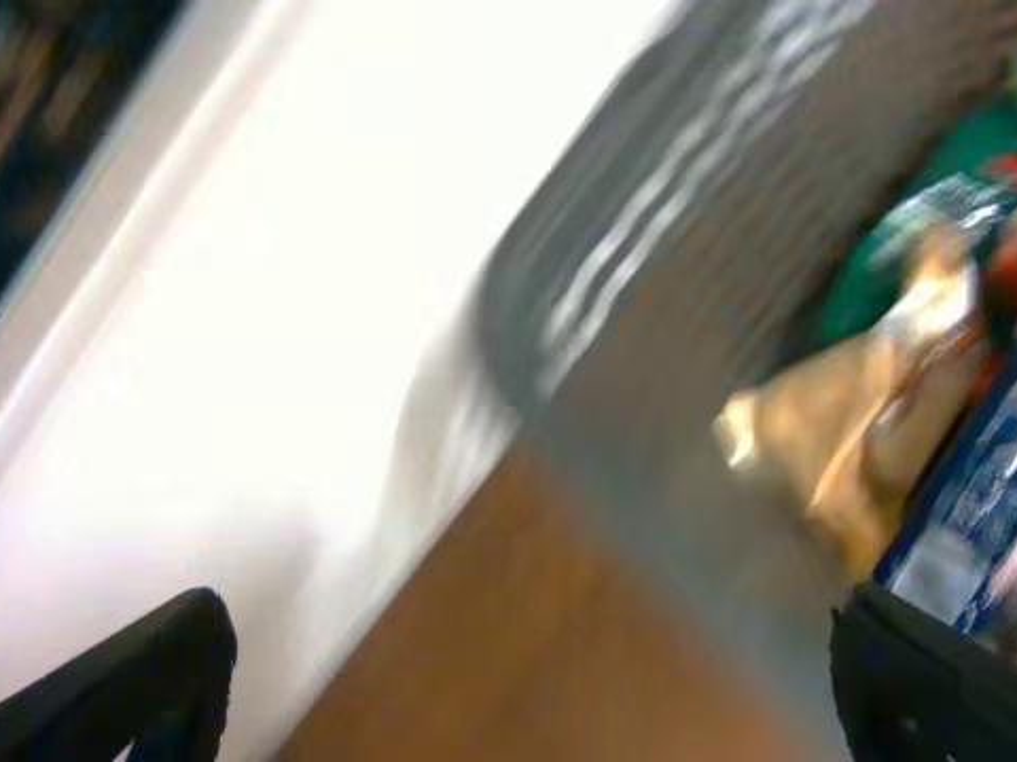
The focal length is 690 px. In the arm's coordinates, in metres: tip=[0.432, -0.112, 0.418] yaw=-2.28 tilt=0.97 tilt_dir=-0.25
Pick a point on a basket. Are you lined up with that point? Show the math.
Basket: at (736, 161)
Where the gripper would land if lowered vertically: (921, 652)
Error right in the picture ≈ -0.029 m
Error up in the picture ≈ 0.253 m
Picture right, in the arm's axes = (cos(yaw), sin(yaw)) = (cos(-2.28), sin(-2.28)) = (-0.651, -0.759)
Picture up, in the arm's axes = (-sin(yaw), cos(yaw)) = (0.759, -0.651)
Move = error right × picture right + error up × picture up = -0.029 × (-0.651, -0.759) + 0.253 × (0.759, -0.651) = (0.211, -0.143) m
Goal = tip + move = (0.432, -0.112) + (0.211, -0.143) = (0.643, -0.255) m
Length of the move = √(0.211² + (-0.143)²) = 0.255 m
Lined up (within 0.02 m)? 0.255 ≥ 0.02, so no
